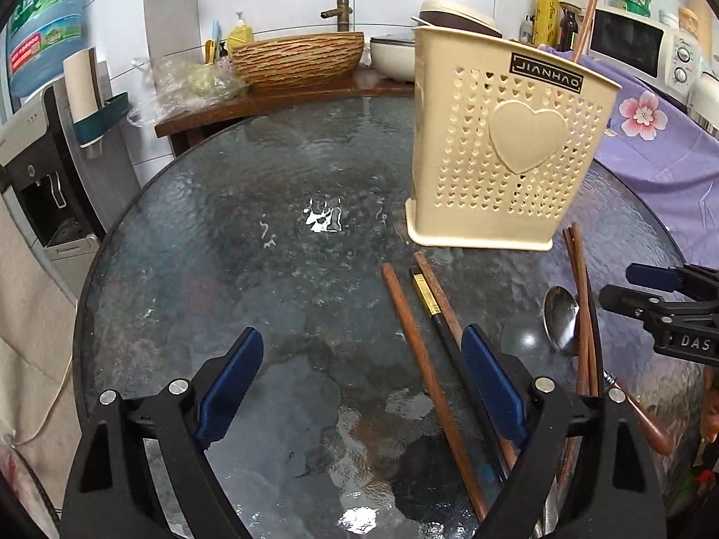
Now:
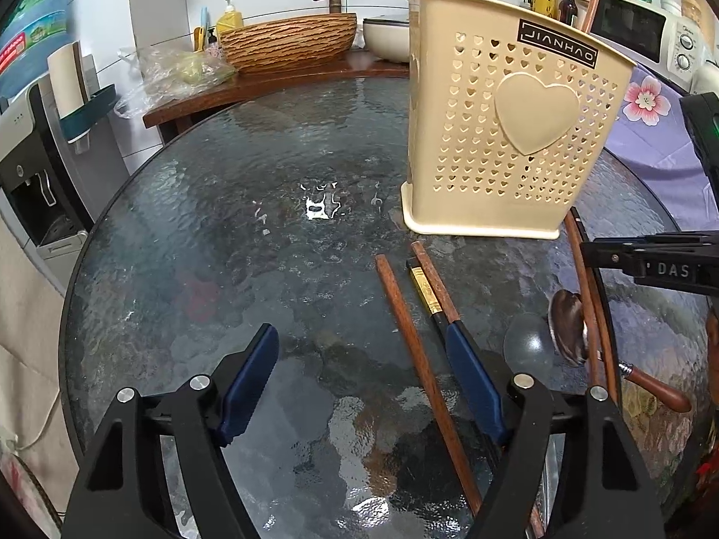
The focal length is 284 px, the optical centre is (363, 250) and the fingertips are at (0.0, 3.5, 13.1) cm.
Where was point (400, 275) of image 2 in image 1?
[404, 281]
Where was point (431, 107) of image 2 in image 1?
[433, 132]
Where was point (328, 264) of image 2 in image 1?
[339, 271]
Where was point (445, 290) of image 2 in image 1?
[444, 295]
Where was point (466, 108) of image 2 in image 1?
[463, 133]
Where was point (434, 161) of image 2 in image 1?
[435, 180]
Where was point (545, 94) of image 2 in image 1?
[534, 119]
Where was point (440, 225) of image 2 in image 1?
[440, 237]
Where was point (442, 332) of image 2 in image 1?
[441, 331]
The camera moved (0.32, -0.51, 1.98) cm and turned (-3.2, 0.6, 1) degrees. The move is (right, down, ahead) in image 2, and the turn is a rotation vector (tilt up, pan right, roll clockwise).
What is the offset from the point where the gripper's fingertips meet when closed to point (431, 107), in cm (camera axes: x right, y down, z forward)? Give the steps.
In image 1: (433, 132)
Lens distortion: too large to triangulate
Estimated depth ≈ 13.0 cm
Right of the camera ≈ 3.5 cm
Down from the camera ≈ -7.4 cm
From the fingertips = (right, down, depth) - fingertips = (3.5, -7.4, 13.0) - (0.0, 3.5, 13.1) = (3.5, -10.9, -0.1) cm
Is that point where the fingertips would close? no
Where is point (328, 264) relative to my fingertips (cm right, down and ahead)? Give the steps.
In image 1: (339, 271)
Lens distortion: small
Without the rotation = (339, 271) rotated by (3.2, -0.6, -1) degrees = (336, 256)
Disparity in x = 336 - 328 = 8 px, too small to triangulate
Estimated depth ≈ 18.3 cm
Right of the camera = (x - centre x) · depth / focal length = (328 - 363) · 18.3 / 284 = -2.3 cm
Down from the camera = (y - centre y) · depth / focal length = (264 - 250) · 18.3 / 284 = 0.9 cm
From the fingertips = (right, down, depth) - fingertips = (-2.3, 0.9, 18.3) - (0.0, 3.5, 13.1) = (-2.3, -2.6, 5.2) cm
Is that point where the fingertips would close? no
